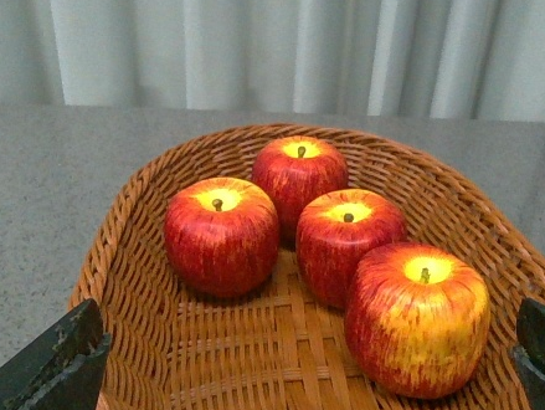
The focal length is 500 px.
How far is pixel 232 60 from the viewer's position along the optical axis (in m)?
0.635

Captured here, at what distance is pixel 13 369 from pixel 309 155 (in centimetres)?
27.7

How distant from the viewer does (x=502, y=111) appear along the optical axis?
66.9 centimetres

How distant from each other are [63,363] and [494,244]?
0.886 feet

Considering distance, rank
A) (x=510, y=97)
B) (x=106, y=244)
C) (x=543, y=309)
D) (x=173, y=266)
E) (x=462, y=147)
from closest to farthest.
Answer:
(x=543, y=309), (x=106, y=244), (x=173, y=266), (x=462, y=147), (x=510, y=97)

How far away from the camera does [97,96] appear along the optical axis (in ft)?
2.127

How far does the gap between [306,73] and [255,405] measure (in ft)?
1.561

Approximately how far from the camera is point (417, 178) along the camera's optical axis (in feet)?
1.226

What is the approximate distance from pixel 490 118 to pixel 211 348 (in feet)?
1.829

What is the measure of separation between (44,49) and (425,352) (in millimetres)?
646

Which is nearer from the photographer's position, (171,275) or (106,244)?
(106,244)

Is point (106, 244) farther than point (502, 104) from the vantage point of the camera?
No

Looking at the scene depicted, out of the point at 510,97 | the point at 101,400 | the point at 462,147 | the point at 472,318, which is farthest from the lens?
the point at 510,97

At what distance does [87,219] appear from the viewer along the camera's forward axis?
40.7 cm

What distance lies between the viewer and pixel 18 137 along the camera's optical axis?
549 millimetres

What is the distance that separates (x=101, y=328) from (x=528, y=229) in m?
0.408

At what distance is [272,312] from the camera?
0.301 meters

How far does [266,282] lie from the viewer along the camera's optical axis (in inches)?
12.85

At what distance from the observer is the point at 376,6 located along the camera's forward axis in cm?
60.9

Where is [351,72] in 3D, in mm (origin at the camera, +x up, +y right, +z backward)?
(175, 105, -660)

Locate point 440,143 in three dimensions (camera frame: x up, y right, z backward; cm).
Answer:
(7.1, 19.3, -57.7)

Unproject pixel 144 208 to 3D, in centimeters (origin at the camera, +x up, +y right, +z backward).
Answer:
(-0.2, -8.3, -31.8)

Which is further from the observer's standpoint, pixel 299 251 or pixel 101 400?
pixel 299 251
